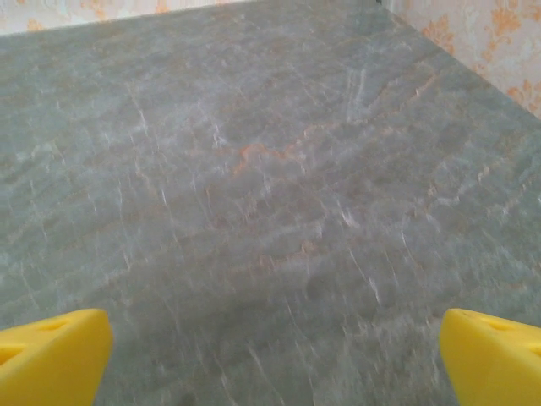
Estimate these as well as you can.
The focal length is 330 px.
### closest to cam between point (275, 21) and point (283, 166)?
point (283, 166)

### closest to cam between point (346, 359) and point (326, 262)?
point (346, 359)

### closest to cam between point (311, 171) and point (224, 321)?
point (224, 321)

